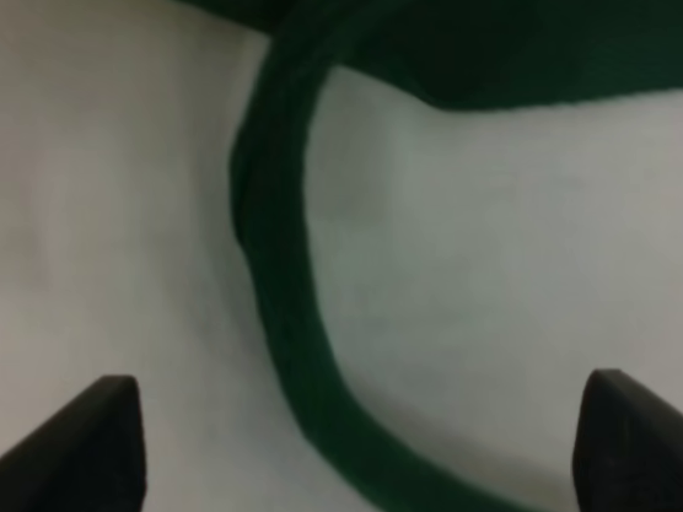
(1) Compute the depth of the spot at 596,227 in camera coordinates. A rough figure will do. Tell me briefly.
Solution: The spot at 596,227 sits 16 cm from the camera.
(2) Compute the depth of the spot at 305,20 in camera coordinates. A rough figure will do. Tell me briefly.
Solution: The spot at 305,20 sits 14 cm from the camera.
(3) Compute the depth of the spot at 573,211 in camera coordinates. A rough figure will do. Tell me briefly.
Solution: The spot at 573,211 sits 16 cm from the camera.
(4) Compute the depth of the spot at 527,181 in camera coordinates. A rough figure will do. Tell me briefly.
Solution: The spot at 527,181 sits 16 cm from the camera.
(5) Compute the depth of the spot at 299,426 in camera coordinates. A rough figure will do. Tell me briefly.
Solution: The spot at 299,426 sits 17 cm from the camera.
